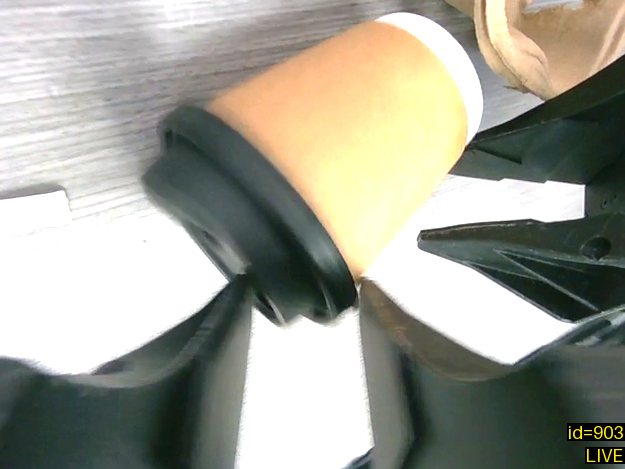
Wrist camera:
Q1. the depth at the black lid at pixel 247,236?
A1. approximately 11.6cm

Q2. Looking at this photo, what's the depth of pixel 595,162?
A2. approximately 20.0cm

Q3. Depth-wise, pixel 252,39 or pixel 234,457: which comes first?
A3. pixel 234,457

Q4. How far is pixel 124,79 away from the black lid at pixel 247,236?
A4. approximately 8.0cm

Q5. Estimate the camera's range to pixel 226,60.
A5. approximately 16.3cm

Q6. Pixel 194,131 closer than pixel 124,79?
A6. yes

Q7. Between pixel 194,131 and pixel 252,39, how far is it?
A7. approximately 6.9cm

